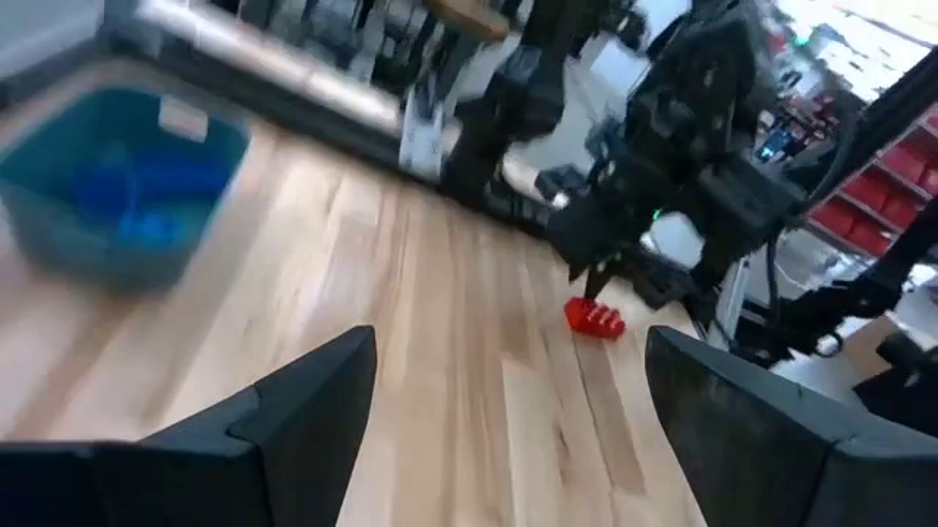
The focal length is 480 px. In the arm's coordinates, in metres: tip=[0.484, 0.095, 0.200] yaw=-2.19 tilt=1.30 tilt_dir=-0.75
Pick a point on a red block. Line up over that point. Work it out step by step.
Red block: at (594, 319)
Spot straight below the gripper: below the picture
Error right in the picture ~ 0.218 m
Error up in the picture ~ 0.289 m
Picture right, in the arm's axes = (cos(yaw), sin(yaw)) = (cos(-2.19), sin(-2.19)) = (-0.580, -0.814)
Picture up, in the arm's axes = (-sin(yaw), cos(yaw)) = (0.814, -0.580)
Move = error right * picture right + error up * picture up = 0.218 * (-0.580, -0.814) + 0.289 * (0.814, -0.580) = (0.109, -0.345) m
Target = tip + move = (0.484, 0.095) + (0.109, -0.345) = (0.593, -0.250) m
Distance to move = sqrt(0.109**2 + (-0.345)**2) = 0.362 m
Already lined up (within 0.02 m)? 0.362 >= 0.02, so no
